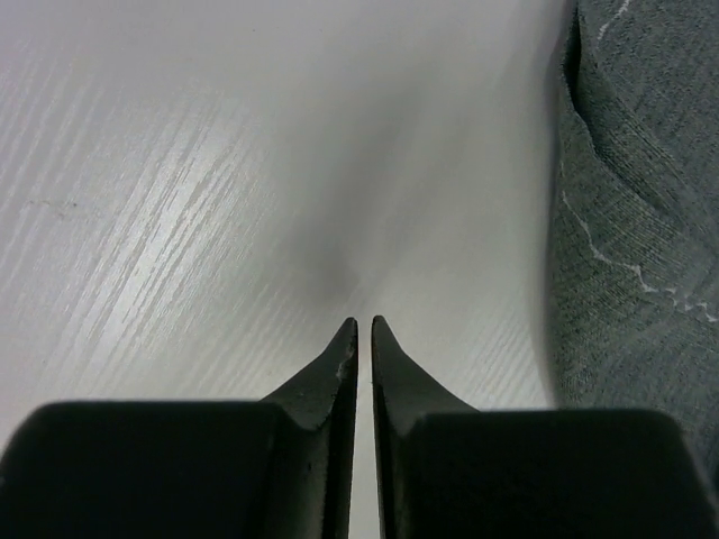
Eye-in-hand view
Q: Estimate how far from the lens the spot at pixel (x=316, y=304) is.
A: 160 millimeters
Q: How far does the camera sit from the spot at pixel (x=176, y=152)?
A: 141 millimeters
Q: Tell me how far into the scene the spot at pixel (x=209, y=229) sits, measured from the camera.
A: 148 millimeters
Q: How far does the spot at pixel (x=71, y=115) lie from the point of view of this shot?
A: 133 millimeters
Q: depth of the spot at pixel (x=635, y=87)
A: 160 millimeters
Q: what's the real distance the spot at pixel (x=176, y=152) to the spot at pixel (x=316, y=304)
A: 69 millimeters
